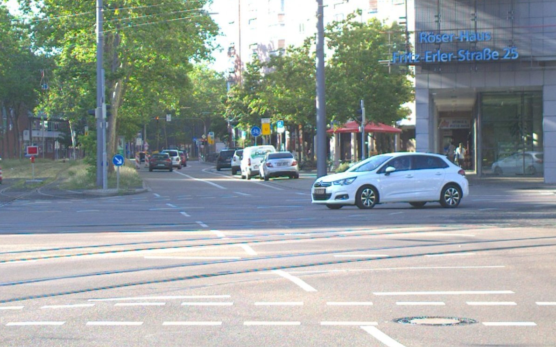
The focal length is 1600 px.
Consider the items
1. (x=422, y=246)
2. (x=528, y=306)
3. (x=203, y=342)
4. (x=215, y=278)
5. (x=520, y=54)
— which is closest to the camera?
(x=203, y=342)

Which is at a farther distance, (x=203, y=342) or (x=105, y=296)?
(x=105, y=296)

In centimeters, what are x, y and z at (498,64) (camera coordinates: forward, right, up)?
(6379, 877, 431)

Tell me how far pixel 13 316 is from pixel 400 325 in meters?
3.76

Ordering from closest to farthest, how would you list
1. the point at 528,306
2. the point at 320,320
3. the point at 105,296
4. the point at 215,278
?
the point at 320,320
the point at 528,306
the point at 105,296
the point at 215,278

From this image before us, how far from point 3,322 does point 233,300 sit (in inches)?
114

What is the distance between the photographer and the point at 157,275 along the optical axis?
65.9 feet

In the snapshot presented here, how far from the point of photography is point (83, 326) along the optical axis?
14049 millimetres

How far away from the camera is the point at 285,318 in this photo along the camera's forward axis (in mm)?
14912

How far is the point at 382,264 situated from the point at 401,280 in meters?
2.48

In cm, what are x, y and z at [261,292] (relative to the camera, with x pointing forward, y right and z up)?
(1745, -18, -129)

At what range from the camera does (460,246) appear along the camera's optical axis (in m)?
25.1

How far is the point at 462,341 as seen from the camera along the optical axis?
13.1 meters

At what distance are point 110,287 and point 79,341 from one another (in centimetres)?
571

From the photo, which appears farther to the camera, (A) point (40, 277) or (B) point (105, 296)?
(A) point (40, 277)

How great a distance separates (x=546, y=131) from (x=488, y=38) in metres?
15.0

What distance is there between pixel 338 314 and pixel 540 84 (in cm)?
4916

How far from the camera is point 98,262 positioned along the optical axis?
873 inches

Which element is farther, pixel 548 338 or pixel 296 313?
pixel 296 313

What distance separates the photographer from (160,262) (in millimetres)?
22317

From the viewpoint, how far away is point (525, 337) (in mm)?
13386

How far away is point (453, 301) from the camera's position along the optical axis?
16473 millimetres

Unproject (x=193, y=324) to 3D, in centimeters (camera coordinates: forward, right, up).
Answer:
(1421, -75, -134)
